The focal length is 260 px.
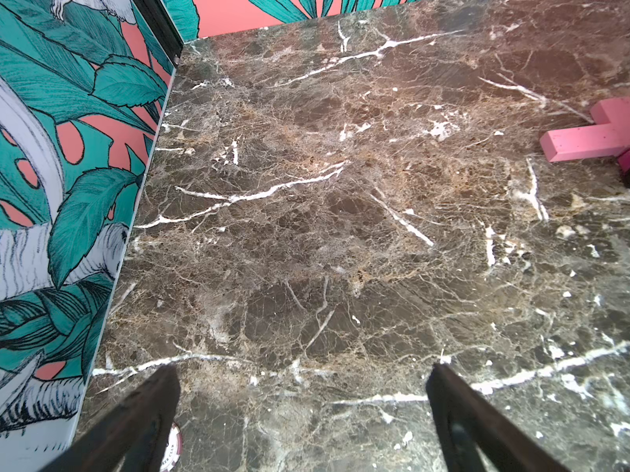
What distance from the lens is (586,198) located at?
0.282m

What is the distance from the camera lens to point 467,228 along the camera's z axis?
28.5 centimetres

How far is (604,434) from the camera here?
218 millimetres

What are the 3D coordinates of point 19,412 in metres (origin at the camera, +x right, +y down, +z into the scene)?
(-0.293, 0.165, 0.251)

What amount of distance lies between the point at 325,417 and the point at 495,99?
38.9cm

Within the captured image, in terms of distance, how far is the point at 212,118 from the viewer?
388mm

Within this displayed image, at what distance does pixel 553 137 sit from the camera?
11.54 inches

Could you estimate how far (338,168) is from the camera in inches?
13.00

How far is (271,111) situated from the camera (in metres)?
0.378

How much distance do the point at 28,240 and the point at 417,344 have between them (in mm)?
402

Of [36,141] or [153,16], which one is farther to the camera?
[153,16]

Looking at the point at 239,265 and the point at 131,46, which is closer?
the point at 239,265

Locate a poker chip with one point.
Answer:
[175, 447]

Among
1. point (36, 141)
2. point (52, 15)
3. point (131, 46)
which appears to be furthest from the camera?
point (131, 46)

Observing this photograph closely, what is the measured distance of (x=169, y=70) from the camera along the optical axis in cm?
50.2

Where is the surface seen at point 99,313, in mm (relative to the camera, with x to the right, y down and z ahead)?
(-286, 96, 337)

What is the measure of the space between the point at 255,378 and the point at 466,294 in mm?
217

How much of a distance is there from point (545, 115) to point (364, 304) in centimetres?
30.0
